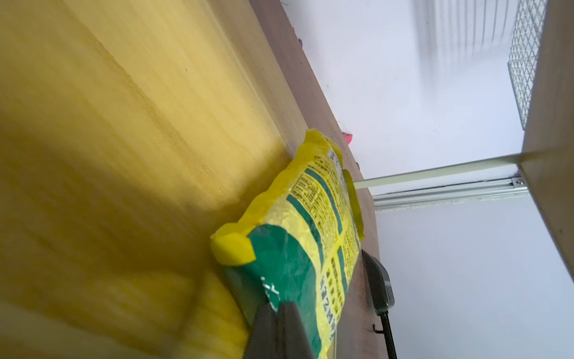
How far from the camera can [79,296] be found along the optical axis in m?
0.067

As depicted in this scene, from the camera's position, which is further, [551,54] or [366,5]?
[366,5]

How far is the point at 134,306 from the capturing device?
8.0cm

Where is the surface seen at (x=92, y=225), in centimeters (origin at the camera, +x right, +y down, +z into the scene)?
(-5.3, 1.2, 7.1)

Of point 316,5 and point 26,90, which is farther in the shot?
point 316,5

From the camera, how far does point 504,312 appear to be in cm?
65.1

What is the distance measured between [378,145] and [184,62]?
636 mm

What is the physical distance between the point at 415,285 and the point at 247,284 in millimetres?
744

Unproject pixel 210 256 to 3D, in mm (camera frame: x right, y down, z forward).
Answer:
(-32, 30, 112)

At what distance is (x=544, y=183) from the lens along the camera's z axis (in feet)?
0.703

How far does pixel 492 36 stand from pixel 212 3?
47.2 cm

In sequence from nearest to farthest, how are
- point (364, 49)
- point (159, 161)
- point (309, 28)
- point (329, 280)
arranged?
point (159, 161), point (329, 280), point (309, 28), point (364, 49)

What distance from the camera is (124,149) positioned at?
8.1 centimetres

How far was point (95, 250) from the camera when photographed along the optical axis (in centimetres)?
7.2

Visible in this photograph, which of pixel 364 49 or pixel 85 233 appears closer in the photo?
pixel 85 233

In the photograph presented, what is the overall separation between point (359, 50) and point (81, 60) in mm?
444

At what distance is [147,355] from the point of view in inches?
3.25

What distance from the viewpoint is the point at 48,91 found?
64mm

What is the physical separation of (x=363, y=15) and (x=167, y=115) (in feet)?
1.281

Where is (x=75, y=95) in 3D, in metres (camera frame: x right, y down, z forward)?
(-0.058, -0.021, 0.069)

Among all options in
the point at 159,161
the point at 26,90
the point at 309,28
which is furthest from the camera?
the point at 309,28

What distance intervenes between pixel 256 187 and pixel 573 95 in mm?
185

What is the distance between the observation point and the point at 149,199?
3.46 inches
